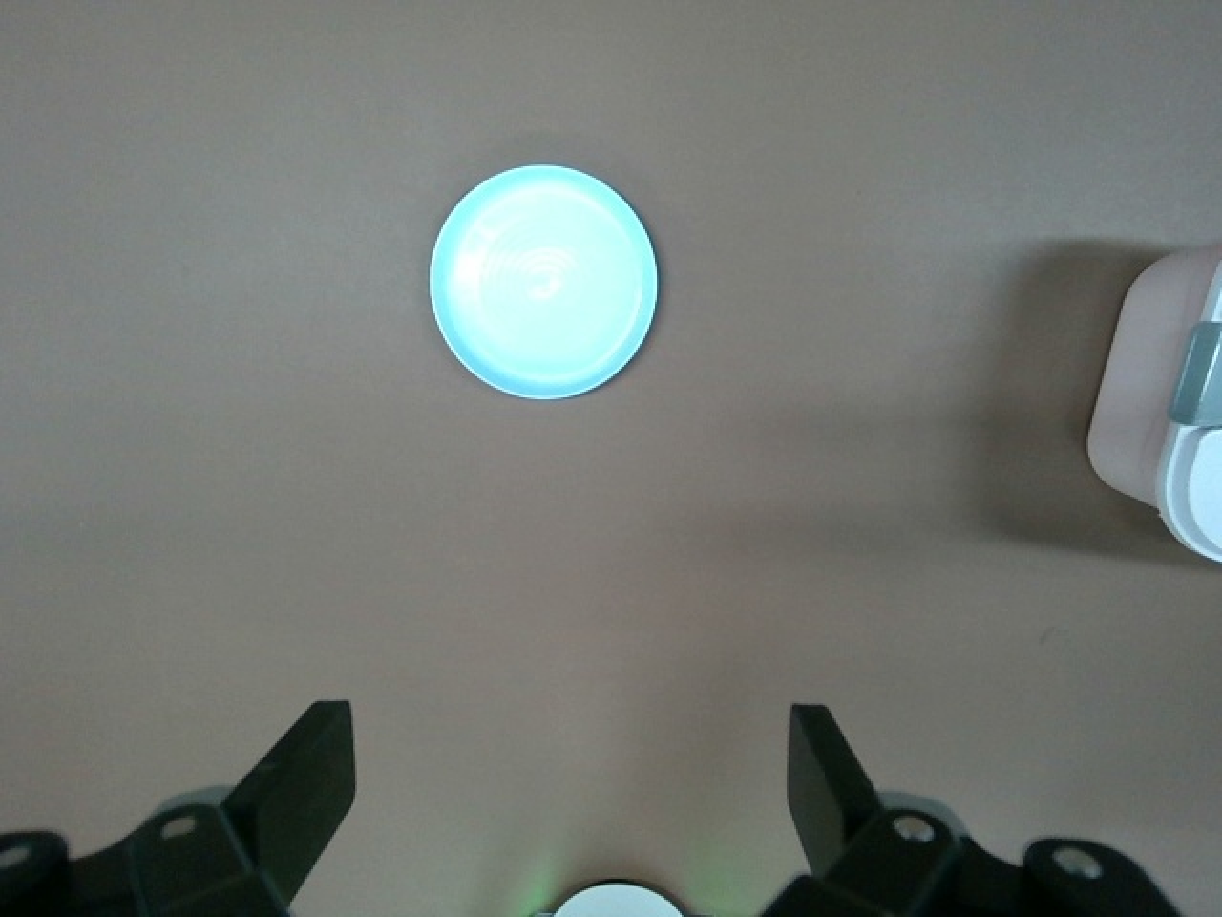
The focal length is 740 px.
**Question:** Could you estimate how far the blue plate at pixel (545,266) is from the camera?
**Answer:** 60.6 cm

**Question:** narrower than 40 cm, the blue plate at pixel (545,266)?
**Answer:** yes

